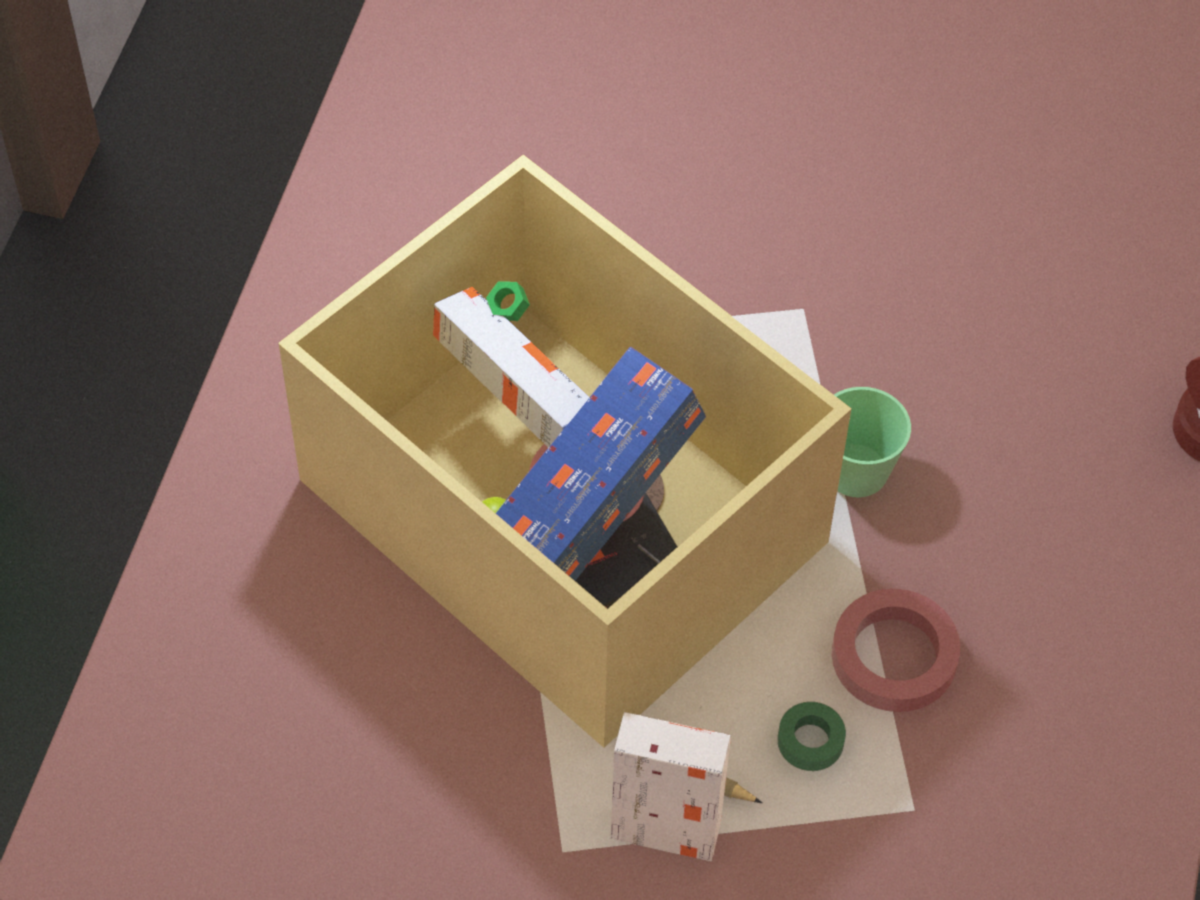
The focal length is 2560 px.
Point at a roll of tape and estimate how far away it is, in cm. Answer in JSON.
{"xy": [880, 686], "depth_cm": 227.4}
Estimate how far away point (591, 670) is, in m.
2.169
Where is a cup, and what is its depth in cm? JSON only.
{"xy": [871, 440], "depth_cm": 243.1}
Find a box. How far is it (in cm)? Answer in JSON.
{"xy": [507, 364], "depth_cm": 228.1}
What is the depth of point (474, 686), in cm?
229.6
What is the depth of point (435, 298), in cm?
237.2
